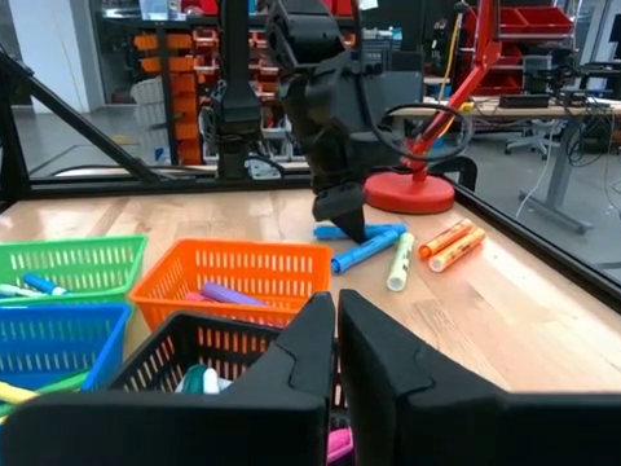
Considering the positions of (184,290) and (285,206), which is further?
(285,206)

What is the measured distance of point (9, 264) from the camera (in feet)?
1.311

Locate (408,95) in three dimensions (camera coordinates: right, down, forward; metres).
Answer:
(0.533, -0.756, 2.342)

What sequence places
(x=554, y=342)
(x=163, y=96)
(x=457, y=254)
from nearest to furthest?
1. (x=554, y=342)
2. (x=457, y=254)
3. (x=163, y=96)

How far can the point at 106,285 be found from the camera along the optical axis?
410 millimetres

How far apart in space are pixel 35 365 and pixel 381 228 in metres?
0.401

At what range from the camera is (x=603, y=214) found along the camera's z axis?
8.870ft

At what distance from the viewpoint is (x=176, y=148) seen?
249.6 cm

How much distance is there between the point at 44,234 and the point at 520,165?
383.4cm

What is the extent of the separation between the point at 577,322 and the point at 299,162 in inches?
21.24

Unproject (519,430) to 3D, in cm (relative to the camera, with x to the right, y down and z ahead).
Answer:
(1.7, 1.6, 3.5)

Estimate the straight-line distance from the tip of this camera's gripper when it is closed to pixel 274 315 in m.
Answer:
0.204

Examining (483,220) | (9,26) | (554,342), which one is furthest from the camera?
(9,26)

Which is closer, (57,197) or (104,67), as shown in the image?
(57,197)

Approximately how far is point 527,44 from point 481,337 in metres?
3.959

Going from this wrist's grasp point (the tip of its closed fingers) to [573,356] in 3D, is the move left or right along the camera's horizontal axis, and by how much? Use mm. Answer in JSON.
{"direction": "right", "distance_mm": 213}

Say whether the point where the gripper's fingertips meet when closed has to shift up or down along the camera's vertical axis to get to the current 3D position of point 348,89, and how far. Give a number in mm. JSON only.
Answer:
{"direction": "up", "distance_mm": 157}

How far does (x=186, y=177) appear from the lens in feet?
2.416

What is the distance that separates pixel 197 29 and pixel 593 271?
2.313 m

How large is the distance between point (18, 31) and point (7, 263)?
4.790m

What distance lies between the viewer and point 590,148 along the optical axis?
3570 millimetres

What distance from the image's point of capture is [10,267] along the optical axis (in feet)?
1.315

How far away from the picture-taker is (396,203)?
25.47 inches

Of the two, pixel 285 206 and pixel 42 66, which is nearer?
pixel 285 206

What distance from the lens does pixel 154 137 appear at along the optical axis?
258.8 centimetres

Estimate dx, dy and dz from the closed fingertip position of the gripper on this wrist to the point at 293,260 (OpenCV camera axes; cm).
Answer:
(-2.2, 0.8, 29.8)

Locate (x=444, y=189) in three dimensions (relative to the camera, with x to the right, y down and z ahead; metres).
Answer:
(0.210, -0.068, 0.676)
